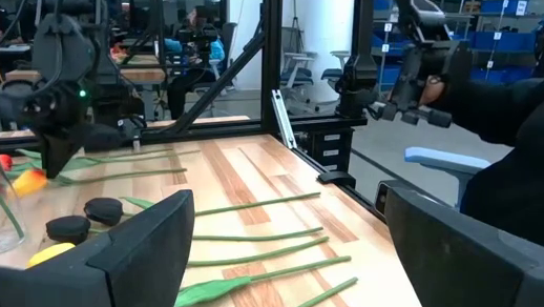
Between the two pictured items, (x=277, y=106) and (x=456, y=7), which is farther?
(x=456, y=7)

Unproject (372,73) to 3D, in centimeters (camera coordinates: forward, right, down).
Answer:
(85.4, 25.1, -20.2)

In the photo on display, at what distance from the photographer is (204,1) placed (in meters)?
4.11

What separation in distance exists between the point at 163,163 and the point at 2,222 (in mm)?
316

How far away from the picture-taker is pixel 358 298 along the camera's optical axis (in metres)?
0.36

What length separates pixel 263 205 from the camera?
53.5 cm

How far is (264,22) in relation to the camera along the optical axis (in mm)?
797

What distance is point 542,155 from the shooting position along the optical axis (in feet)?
1.56

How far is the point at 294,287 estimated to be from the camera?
370mm

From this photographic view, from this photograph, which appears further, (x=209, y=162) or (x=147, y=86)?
(x=147, y=86)

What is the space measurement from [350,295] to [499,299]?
32.2cm

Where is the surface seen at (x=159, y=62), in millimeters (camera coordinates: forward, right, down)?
(2107, -712, -573)

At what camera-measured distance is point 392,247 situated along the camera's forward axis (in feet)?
1.45

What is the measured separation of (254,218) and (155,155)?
32.9cm

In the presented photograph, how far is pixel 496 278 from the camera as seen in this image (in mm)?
65

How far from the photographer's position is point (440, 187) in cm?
244.4

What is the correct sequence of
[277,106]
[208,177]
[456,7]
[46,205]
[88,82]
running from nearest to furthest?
[88,82] → [46,205] → [208,177] → [277,106] → [456,7]

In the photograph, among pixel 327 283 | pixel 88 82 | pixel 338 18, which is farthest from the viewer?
pixel 338 18

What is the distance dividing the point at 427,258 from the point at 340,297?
30.2cm

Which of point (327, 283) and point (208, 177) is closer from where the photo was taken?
point (327, 283)

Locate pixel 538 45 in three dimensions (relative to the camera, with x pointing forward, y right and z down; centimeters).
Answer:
(457.6, 356.9, -144.7)

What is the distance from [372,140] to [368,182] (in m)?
0.95

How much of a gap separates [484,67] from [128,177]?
5288 mm
